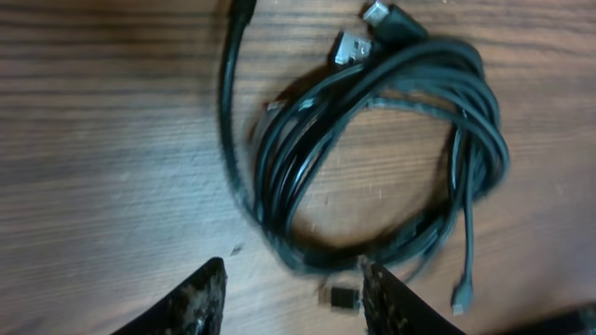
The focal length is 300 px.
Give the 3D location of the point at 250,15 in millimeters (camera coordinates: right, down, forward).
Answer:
(-17, -53, 104)

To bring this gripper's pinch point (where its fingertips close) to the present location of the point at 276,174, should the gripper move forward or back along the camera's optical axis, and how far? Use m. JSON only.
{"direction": "forward", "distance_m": 0.039}

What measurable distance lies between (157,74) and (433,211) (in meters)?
0.174

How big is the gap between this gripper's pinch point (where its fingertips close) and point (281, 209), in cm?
5.0

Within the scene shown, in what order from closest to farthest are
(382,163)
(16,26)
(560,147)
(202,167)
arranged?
(16,26)
(202,167)
(382,163)
(560,147)

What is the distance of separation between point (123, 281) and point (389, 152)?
0.154 metres

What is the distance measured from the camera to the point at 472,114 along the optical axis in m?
0.145

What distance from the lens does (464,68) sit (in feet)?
0.433

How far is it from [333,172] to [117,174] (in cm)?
9.7

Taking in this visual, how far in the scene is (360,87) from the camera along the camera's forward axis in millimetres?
119

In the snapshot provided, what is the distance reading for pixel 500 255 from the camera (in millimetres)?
252

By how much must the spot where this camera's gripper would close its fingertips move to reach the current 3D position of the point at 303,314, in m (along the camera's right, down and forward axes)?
(0.004, 0.073, 0.124)

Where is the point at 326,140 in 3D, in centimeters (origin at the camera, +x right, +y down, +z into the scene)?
(1.2, -1.2, 12.8)

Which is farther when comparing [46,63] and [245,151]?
[245,151]

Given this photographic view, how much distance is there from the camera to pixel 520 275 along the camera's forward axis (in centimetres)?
28.5

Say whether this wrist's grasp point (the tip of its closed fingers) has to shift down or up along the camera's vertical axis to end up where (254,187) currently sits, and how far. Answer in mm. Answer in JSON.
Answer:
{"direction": "up", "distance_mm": 25}

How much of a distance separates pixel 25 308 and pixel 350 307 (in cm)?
18.8

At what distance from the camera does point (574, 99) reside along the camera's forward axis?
173mm

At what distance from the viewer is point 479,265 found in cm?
25.2

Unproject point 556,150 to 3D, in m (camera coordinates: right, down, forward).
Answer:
(0.168, -0.012, 0.195)

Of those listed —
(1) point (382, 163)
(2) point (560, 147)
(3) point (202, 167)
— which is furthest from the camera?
(2) point (560, 147)

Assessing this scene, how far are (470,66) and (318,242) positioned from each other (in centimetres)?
12.0

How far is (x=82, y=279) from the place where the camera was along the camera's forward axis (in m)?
0.148

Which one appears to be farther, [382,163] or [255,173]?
[382,163]

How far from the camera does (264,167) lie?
0.134 metres

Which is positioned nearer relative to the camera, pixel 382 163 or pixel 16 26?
pixel 16 26

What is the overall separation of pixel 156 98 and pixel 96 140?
0.029 m
